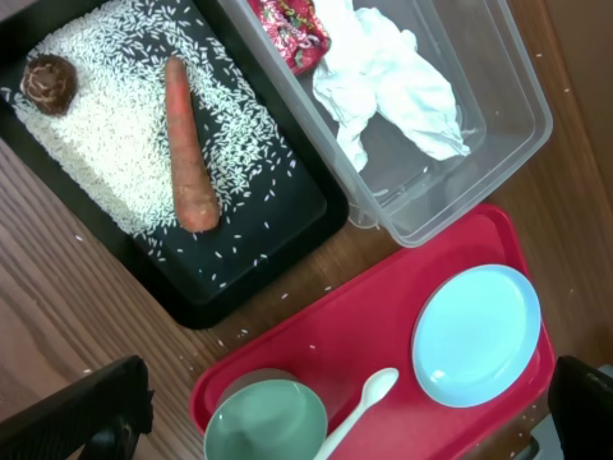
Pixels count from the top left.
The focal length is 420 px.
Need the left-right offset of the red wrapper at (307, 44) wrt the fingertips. 39 mm left
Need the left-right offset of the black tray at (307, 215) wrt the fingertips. 46 mm left
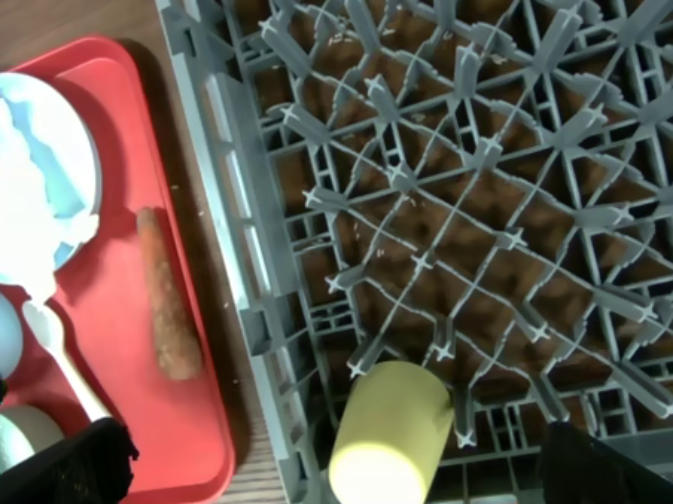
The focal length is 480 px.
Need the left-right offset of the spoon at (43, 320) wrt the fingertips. 263 mm left
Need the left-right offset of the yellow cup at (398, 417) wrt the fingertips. 39 mm right
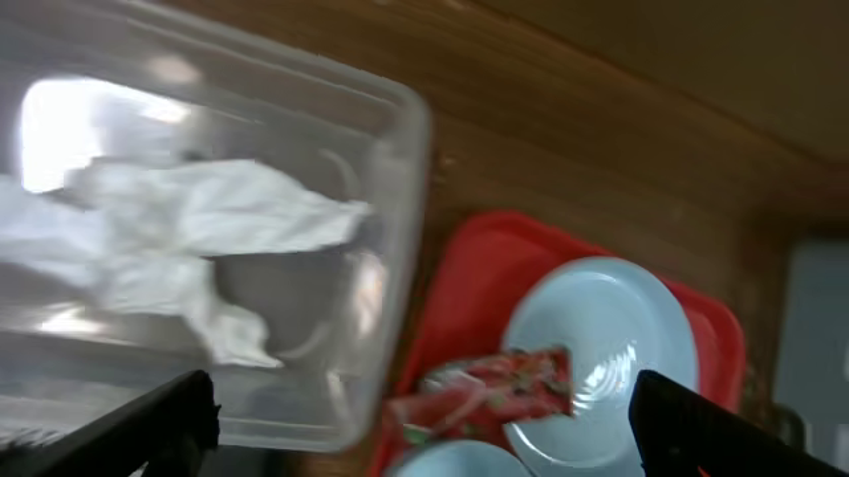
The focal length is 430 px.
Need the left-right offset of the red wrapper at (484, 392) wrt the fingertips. 41 mm right
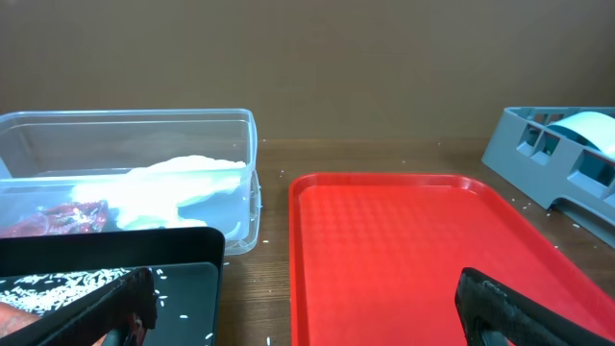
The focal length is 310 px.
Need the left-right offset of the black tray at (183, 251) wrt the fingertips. 127 mm left
